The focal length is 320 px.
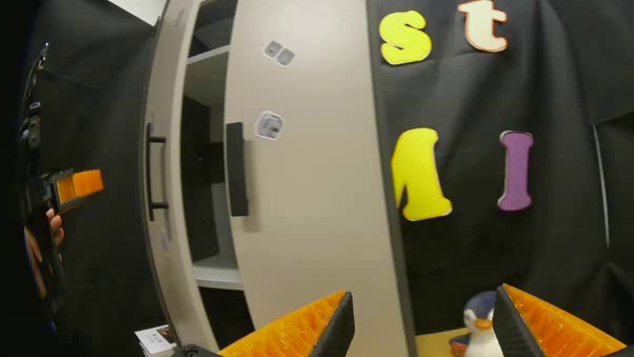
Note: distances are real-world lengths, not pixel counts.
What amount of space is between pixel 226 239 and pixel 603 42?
4.502 feet

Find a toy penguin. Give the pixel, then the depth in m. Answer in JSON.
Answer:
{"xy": [484, 349], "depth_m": 0.443}

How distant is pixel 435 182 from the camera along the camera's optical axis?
2.970 ft

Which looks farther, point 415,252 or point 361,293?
point 415,252

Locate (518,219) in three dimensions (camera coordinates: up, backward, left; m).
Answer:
(-0.150, -0.852, -0.624)

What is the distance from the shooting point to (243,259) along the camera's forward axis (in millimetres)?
462

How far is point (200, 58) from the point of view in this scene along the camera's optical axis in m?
0.54

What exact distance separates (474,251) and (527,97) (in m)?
0.61

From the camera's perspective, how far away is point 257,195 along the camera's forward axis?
459 millimetres

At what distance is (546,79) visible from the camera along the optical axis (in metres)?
0.83

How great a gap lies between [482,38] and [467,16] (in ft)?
0.39

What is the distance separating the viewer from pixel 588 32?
66.0cm

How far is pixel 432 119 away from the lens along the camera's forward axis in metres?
0.91

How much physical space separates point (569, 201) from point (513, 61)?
1.913 feet

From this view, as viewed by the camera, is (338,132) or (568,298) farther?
(568,298)

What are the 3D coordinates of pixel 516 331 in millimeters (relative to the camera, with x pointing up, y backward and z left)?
(-69, -91, -71)

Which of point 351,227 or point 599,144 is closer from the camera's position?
point 351,227

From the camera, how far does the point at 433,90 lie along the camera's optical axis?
0.92m
